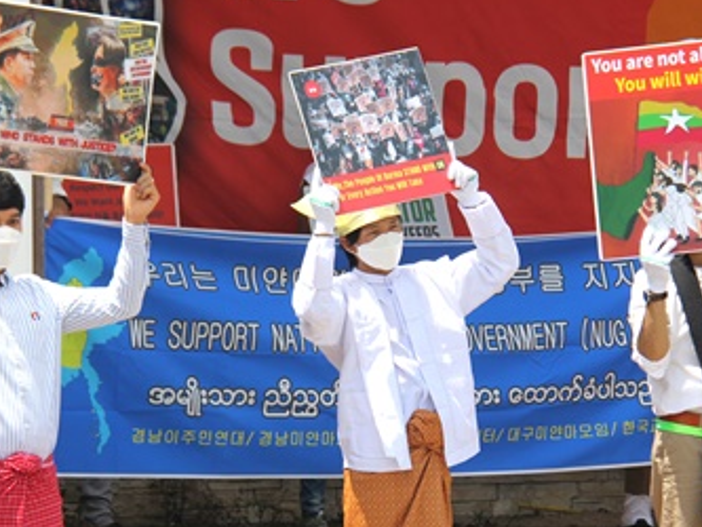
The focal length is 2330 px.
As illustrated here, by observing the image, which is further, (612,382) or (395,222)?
(612,382)

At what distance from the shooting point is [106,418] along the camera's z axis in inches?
363

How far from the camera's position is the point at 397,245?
309 inches

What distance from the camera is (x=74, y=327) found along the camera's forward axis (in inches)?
294

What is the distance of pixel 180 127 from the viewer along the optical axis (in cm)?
1027

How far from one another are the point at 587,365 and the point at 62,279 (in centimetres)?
241

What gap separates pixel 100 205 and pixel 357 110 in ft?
7.58

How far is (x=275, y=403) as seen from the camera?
9655mm

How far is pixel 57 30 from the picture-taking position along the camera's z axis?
294 inches

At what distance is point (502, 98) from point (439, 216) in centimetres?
77

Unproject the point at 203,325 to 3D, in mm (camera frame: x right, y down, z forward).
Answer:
(-603, 254, 9514)

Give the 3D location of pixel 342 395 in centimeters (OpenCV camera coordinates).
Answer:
(-3, 44, 774)

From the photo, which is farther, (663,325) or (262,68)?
(262,68)

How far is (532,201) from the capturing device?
11.1 metres

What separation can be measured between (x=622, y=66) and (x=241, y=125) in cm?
261

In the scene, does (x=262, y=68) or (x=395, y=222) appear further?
(x=262, y=68)

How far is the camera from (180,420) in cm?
942

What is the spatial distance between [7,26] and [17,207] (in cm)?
60

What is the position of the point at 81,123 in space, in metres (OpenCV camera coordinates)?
(-0.87, -0.45, 7.52)

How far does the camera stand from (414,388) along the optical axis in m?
7.68

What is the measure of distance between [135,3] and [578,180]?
239 centimetres
